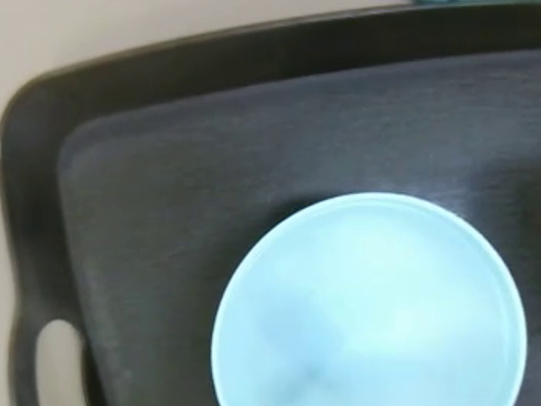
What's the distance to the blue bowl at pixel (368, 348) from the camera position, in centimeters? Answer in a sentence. The range from the camera to the blue bowl at pixel (368, 348) is 23.1 centimeters.
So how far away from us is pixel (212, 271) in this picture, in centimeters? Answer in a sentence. Pixel (212, 271) is at a depth of 23.8 centimeters.
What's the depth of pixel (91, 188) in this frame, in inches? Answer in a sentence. The distance from the camera to pixel (91, 188) is 9.1 inches.
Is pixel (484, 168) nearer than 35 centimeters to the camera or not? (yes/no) Yes.
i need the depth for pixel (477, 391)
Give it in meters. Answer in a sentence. Relative to the camera, pixel (477, 391) sits at a depth of 0.220 meters.
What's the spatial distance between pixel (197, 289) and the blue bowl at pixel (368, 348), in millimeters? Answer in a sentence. The straight-line distance between pixel (197, 289) and the blue bowl at pixel (368, 348) is 78 millimeters.
